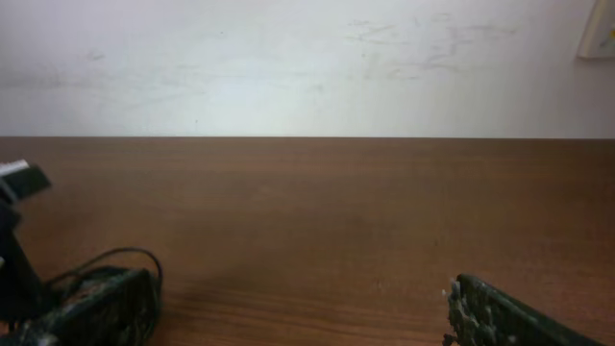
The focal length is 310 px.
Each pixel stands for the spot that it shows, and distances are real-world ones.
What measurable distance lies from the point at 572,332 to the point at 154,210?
463 millimetres

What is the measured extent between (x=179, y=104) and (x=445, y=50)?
1.694 ft

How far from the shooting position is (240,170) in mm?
528

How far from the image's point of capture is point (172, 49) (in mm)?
592

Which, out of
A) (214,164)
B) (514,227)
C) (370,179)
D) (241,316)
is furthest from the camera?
(214,164)

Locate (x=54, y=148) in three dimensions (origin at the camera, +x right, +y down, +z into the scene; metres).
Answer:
(-0.545, -0.052, 0.672)

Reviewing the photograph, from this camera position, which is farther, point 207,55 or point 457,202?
point 207,55

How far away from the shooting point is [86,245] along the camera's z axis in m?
0.382

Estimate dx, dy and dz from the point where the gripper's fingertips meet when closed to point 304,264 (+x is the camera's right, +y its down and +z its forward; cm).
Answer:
(-0.1, 6.4, 23.8)

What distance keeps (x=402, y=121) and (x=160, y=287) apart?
0.480 metres

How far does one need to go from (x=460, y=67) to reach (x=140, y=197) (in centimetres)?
56.3

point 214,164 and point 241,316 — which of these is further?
point 214,164

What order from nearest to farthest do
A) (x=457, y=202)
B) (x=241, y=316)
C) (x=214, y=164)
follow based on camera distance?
1. (x=241, y=316)
2. (x=457, y=202)
3. (x=214, y=164)

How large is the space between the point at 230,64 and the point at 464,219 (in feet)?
1.558

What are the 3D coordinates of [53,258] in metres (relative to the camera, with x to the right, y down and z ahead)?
(-0.298, 0.102, 0.366)

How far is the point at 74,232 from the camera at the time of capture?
1.335 feet

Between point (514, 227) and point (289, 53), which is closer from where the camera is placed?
point (514, 227)

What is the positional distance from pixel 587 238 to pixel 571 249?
0.031m

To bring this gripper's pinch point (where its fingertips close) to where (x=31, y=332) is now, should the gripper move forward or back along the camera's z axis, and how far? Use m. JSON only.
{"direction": "back", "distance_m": 0.037}

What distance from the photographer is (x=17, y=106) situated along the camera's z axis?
2.332 feet

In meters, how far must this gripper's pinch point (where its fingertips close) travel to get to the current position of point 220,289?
0.245

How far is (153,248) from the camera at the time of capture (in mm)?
370

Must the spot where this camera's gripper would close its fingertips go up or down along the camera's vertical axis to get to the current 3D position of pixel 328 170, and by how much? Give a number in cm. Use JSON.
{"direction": "up", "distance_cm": 3.7}

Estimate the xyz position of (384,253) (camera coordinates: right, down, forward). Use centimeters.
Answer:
(8.7, 8.8, 34.0)

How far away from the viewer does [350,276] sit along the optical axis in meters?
0.314

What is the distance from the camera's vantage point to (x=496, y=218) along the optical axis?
1.242 feet

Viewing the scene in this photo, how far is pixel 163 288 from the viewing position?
0.315 meters
